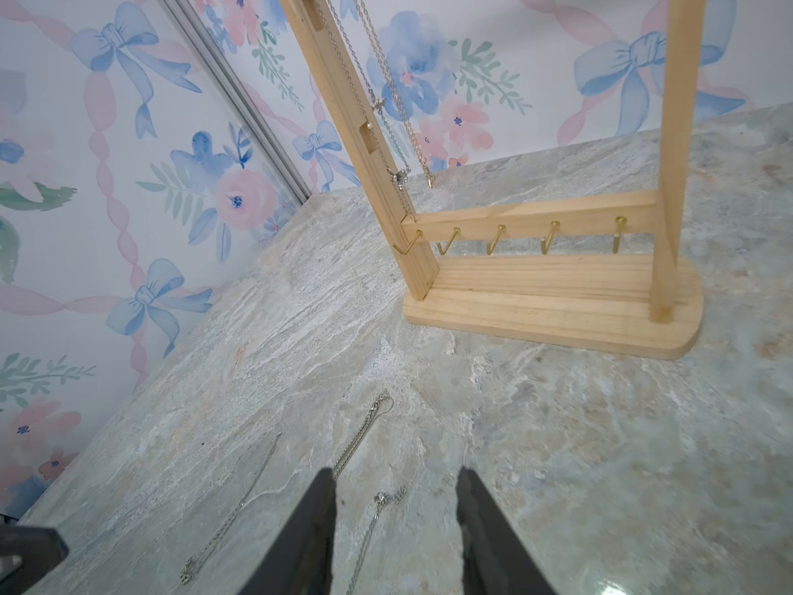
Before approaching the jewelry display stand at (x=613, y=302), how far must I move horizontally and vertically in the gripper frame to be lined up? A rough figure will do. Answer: Move the gripper 17cm right and 4cm down.
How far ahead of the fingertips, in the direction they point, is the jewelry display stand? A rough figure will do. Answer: Roughly 18cm.
